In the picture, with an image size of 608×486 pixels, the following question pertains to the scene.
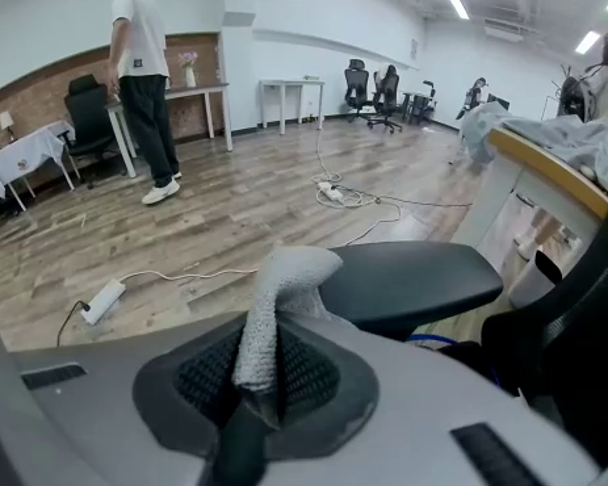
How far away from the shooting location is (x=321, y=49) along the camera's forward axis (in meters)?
2.400

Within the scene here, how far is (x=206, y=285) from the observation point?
82.7cm

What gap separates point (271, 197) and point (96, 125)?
2.163 metres

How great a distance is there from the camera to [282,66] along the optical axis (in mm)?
2246

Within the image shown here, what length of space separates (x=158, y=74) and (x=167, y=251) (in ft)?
3.856

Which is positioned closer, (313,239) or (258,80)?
(313,239)

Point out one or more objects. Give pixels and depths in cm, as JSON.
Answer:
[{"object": "person", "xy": [146, 72], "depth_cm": 70.0}]

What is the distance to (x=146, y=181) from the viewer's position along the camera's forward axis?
1.392 m

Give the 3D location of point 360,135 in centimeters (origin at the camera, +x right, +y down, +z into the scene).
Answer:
(90.9, -158.5, 275.4)

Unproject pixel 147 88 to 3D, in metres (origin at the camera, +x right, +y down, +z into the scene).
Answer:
(-0.958, -0.967, 0.772)

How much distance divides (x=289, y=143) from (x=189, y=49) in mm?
1740

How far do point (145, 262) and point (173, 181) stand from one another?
0.728m

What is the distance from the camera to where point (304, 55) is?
231.5 cm

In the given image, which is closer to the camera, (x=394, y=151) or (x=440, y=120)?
(x=394, y=151)

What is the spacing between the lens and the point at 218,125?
89.60 inches

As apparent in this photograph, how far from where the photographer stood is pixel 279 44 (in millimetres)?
1975

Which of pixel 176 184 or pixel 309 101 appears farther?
pixel 309 101

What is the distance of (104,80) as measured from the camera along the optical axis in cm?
101.6
